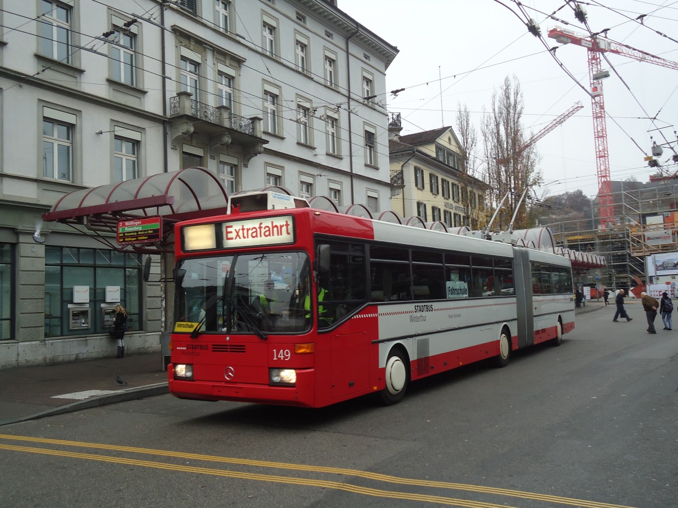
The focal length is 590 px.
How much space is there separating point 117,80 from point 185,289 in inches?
514

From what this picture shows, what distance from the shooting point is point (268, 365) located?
7535 mm

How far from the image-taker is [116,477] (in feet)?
18.7

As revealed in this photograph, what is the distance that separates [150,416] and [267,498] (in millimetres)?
4799

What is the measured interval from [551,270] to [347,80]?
17221 mm

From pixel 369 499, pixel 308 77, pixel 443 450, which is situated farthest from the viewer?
pixel 308 77

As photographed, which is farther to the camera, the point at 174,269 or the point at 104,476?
the point at 174,269

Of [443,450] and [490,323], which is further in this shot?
[490,323]

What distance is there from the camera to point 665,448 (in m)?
6.41

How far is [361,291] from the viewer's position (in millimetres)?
8711

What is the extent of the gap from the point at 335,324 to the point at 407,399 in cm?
279

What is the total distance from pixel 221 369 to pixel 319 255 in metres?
2.04

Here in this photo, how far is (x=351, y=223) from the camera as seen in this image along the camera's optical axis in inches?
343

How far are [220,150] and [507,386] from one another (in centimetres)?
1569

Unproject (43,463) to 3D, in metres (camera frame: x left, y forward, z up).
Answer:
(3.19, 6.41, -2.27)

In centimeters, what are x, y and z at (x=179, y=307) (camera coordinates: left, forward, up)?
(227, 845, -76)

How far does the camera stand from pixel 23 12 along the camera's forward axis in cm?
1630

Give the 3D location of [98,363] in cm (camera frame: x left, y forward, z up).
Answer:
(673, 1658, -308)

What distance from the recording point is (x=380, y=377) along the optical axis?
902cm

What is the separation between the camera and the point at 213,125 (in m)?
21.4

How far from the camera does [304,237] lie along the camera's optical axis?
7664 millimetres

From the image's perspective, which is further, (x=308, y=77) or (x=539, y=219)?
(x=539, y=219)

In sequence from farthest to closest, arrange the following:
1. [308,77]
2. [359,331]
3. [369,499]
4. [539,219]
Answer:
[539,219], [308,77], [359,331], [369,499]
